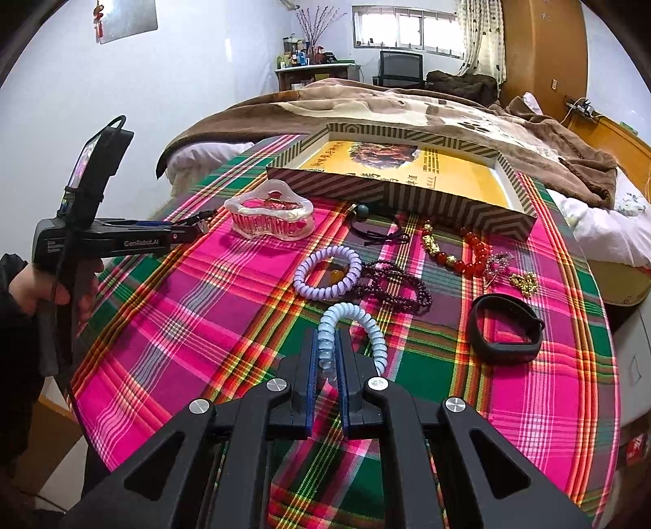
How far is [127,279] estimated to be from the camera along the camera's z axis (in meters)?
0.220

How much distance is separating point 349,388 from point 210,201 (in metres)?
0.320

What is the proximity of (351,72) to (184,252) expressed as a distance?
8.035ft

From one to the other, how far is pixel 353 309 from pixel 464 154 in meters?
0.398

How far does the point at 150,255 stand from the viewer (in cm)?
24.4

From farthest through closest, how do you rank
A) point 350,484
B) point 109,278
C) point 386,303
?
point 109,278, point 386,303, point 350,484

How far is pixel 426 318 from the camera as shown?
6.62 inches

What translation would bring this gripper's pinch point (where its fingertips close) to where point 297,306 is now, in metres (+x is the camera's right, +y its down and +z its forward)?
(-0.021, -0.012, 0.054)

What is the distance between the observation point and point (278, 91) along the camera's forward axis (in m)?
1.964

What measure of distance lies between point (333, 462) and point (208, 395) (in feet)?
0.294

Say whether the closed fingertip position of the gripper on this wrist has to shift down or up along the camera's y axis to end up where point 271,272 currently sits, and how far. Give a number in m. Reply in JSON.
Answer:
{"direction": "up", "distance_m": 0.037}

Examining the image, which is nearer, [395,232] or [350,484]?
[350,484]

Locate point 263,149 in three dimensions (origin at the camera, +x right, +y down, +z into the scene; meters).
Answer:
(-0.117, -0.241, 0.438)

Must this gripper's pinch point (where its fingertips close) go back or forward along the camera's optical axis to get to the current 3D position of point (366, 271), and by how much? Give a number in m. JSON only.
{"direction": "forward", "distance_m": 0.072}

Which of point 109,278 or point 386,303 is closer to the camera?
point 386,303

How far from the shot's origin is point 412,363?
0.482 ft

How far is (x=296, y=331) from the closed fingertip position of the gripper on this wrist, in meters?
0.045

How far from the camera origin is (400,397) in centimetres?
6.6

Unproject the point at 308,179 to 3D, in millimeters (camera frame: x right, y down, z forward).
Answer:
(-18, -109, 275)

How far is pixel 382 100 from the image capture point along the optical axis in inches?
31.95

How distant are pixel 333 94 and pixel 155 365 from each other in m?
1.144

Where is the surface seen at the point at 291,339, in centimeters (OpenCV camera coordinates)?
(-2.2, 4.5, 16.5)

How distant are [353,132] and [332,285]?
370mm

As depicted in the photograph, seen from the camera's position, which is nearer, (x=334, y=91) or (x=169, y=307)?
(x=169, y=307)

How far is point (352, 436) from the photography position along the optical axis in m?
0.063

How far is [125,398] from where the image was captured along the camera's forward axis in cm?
13.0

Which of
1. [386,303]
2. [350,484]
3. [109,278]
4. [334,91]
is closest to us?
[350,484]
